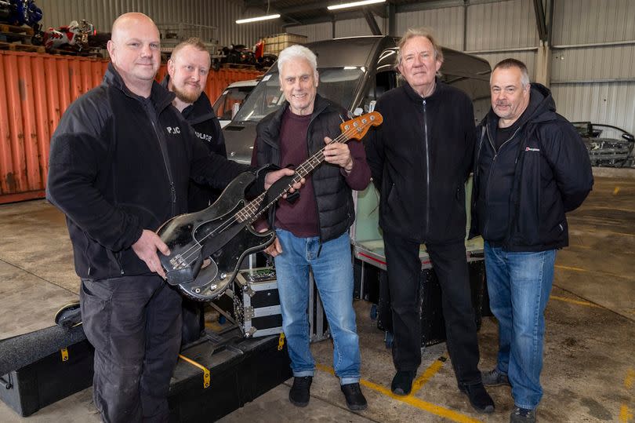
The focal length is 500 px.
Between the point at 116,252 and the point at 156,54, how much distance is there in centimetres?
82

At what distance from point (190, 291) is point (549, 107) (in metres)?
1.98

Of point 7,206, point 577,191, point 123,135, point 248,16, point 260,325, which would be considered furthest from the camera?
point 248,16

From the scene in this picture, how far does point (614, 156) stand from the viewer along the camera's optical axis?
45.2 feet

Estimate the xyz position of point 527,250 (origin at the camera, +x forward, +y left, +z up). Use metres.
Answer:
(2.57, -1.08, -0.20)

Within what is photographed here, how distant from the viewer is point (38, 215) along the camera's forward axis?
8.45 m

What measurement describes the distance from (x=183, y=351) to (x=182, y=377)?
326 mm

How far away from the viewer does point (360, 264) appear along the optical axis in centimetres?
410

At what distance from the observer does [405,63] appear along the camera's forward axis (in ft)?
8.87

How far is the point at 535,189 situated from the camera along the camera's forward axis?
2537 millimetres

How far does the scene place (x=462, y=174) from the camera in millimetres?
2850

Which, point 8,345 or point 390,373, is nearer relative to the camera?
point 8,345

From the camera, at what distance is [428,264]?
344cm

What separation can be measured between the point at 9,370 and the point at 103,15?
13.7m

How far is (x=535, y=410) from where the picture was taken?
273 centimetres

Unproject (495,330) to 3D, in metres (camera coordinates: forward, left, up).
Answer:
(4.03, -1.44, -0.96)

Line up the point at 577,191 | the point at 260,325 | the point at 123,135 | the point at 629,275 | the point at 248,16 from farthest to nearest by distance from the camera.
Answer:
the point at 248,16 > the point at 629,275 > the point at 260,325 > the point at 577,191 > the point at 123,135

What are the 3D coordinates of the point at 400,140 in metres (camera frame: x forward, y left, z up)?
(2.79, -0.47, 0.40)

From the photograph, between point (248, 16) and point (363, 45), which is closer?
point (363, 45)

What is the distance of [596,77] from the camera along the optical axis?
1507 cm

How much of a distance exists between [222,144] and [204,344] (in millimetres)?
1243

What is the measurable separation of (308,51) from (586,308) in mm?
3623

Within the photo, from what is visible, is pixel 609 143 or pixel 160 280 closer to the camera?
pixel 160 280
